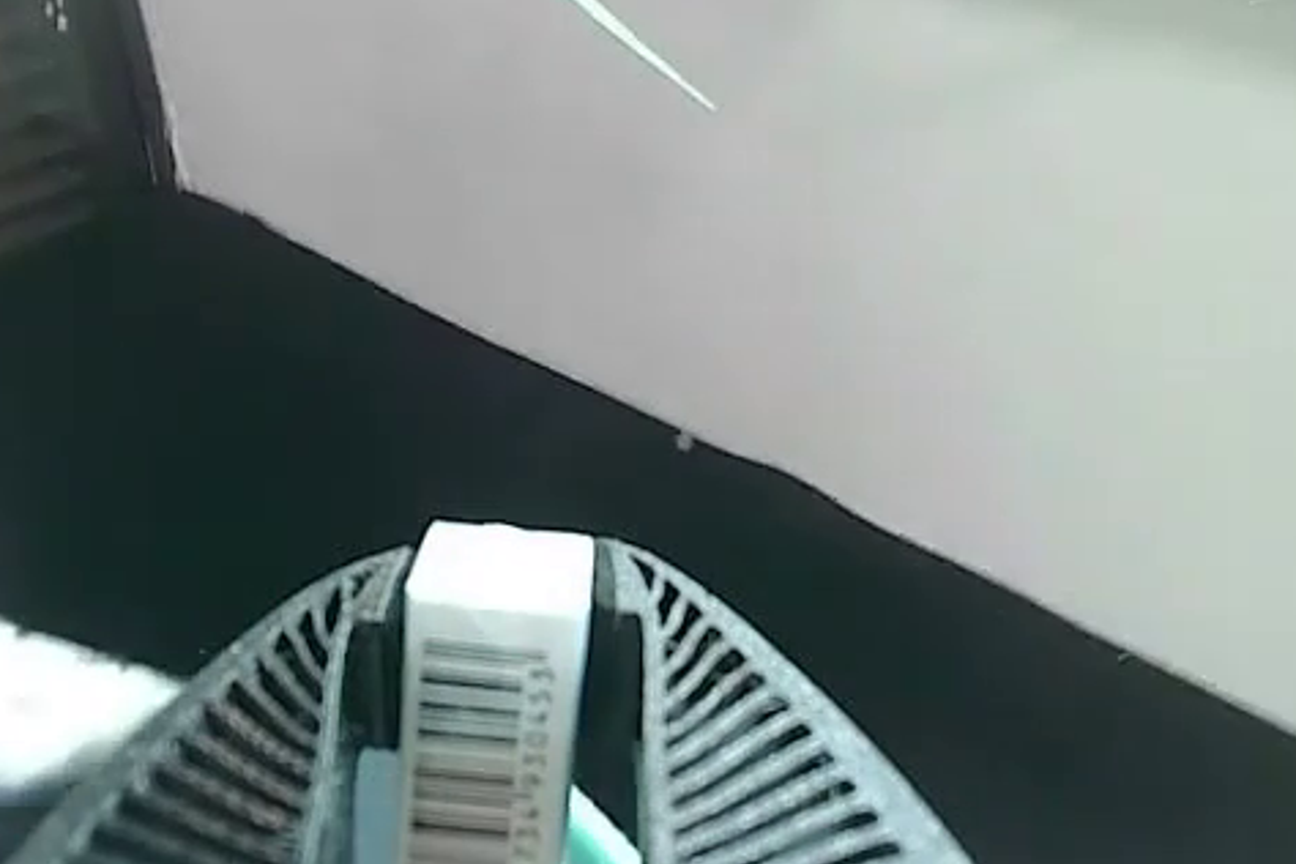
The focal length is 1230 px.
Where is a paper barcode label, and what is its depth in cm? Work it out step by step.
Location: (498, 597)
Edge pixels: (403, 784), (567, 795)
Apparent span = sqrt((567 - 403)^2 + (795 - 784)^2) = 164 px
Actual span: about 1.6 cm
Distance from the camera = focal length * actual span / apparent span = 1230 * 1.6 / 164 = 12.0 cm
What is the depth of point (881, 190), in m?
0.389
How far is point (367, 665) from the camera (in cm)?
11.7
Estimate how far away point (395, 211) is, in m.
0.568
